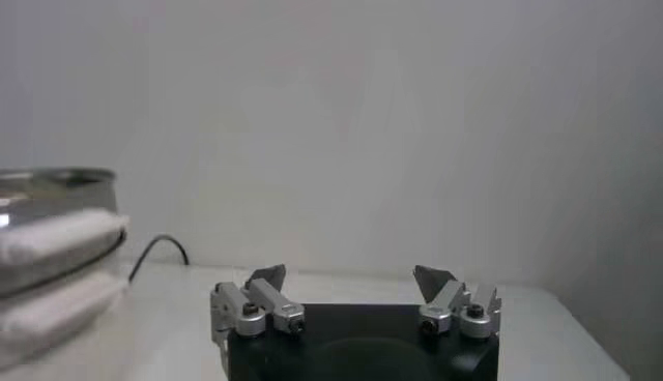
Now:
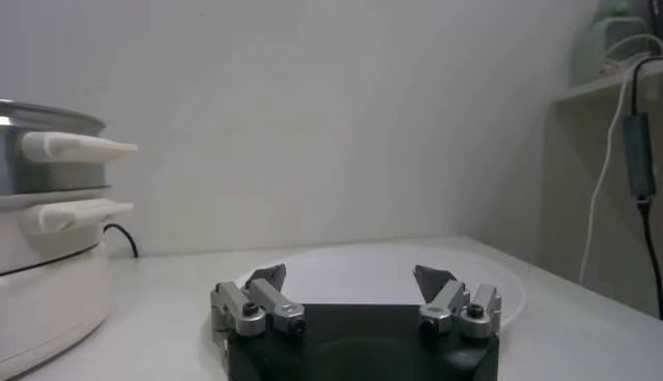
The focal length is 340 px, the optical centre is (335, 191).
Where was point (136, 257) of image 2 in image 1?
[186, 264]
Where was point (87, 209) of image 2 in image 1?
[59, 312]
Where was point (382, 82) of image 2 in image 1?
[461, 90]
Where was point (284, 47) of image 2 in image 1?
[340, 46]
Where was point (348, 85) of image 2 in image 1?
[416, 93]
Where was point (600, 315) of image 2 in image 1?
out of view
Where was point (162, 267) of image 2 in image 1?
[201, 288]
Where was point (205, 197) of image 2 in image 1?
[250, 212]
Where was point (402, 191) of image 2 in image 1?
[473, 225]
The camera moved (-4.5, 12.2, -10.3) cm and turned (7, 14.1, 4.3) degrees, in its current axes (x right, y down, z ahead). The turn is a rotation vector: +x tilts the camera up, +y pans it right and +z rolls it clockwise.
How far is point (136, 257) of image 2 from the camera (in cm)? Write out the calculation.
Same point in image 1: (186, 264)
Lens distortion: small
With the camera's turn undone = (186, 264) rotated by (-7, -14.1, -4.3) degrees = (72, 342)
Parallax in y = 342 - 257 = 85 px
Pixels from centre = 342 - 191 = 151 px
Depth = (focal length * move down - pixels from centre * move ahead) / parallax = (340 * 12.2 - 151 * (-10.3)) / 85 = (4148 - (-1555.3)) / 85 = 5703.3 / 85 = 67.1 cm
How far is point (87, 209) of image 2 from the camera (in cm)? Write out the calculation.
Same point in image 1: (59, 312)
Lens distortion: small
With the camera's turn undone = (59, 312) rotated by (-7, -14.1, -4.3) degrees = (-132, 441)
Parallax in y = 441 - 209 = 232 px
Pixels from centre = 441 - 191 = 250 px
Depth = (focal length * move down - pixels from centre * move ahead) / parallax = (340 * 12.2 - 250 * (-10.3)) / 232 = (4148 - (-2575)) / 232 = 6723 / 232 = 29.0 cm
